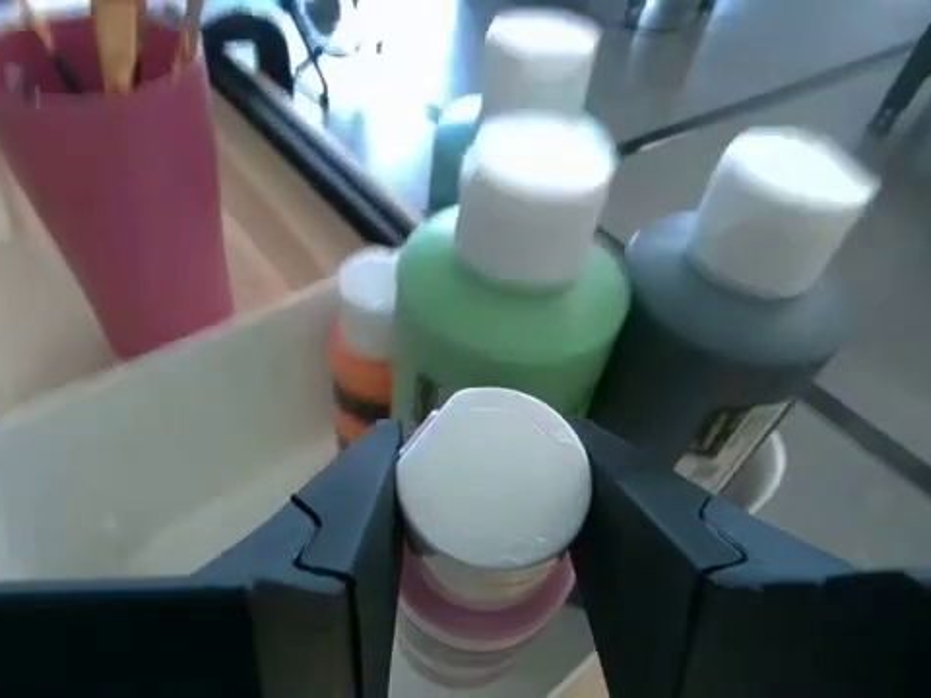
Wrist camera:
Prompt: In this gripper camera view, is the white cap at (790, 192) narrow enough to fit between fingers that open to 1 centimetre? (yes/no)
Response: No

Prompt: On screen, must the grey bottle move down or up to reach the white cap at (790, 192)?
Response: up

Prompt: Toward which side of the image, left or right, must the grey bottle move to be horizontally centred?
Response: left

